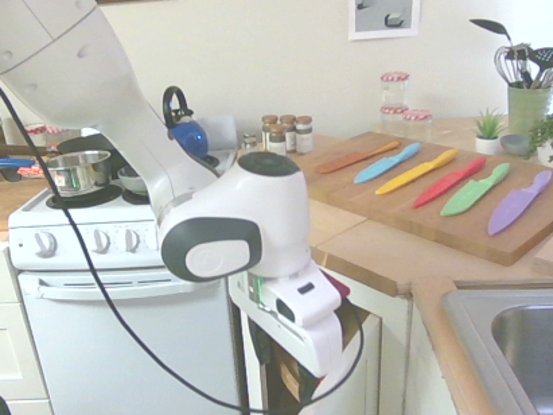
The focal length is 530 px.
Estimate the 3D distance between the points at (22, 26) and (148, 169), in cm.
24.7
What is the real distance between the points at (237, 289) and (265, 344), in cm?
9.7
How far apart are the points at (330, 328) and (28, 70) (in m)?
0.42
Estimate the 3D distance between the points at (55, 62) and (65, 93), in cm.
2.7
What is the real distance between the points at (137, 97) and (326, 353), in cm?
35.8
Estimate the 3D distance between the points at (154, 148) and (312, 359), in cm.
31.2
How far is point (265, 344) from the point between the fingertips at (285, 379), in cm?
5.6
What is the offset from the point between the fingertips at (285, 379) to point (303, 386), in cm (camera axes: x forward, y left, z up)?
-6.6, -1.8, 1.3
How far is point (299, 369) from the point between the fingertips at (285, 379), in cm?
8.2
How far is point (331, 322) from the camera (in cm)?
61.4
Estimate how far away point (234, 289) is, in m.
0.75
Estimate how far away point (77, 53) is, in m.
0.44
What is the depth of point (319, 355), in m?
0.61
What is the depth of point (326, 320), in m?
0.61
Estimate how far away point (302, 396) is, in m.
0.70
